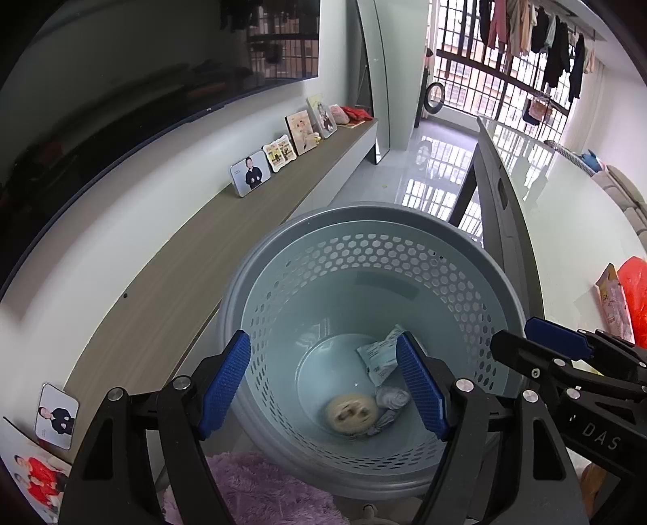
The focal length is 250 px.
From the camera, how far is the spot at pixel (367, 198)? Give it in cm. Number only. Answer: 149.2
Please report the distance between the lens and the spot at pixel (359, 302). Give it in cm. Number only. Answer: 35.7
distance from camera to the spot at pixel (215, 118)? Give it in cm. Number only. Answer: 66.4
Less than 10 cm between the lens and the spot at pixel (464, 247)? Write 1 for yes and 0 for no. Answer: 0
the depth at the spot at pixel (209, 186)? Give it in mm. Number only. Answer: 775
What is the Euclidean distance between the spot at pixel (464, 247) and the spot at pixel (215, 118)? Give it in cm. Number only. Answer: 82.5
